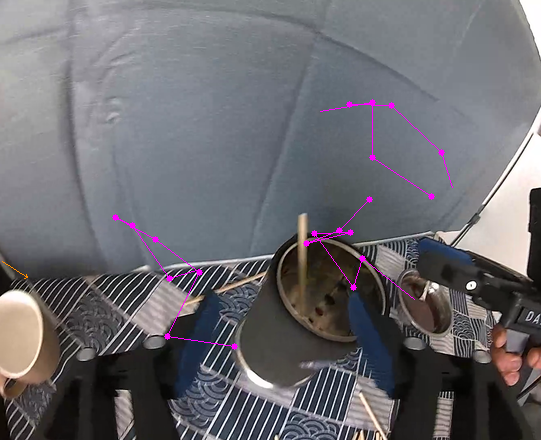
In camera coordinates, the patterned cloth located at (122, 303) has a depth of 27 cm.
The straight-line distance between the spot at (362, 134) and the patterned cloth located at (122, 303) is 36 cm.
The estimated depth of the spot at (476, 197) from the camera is 55 cm.
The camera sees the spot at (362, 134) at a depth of 26 cm.
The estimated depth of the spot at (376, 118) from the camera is 25 cm.
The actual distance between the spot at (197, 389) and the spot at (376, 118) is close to 37 cm.
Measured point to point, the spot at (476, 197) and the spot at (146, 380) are 82 cm apart.
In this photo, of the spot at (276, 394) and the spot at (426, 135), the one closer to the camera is the spot at (276, 394).
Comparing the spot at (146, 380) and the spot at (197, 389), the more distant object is the spot at (197, 389).
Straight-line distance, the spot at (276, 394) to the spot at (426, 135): 40 cm.
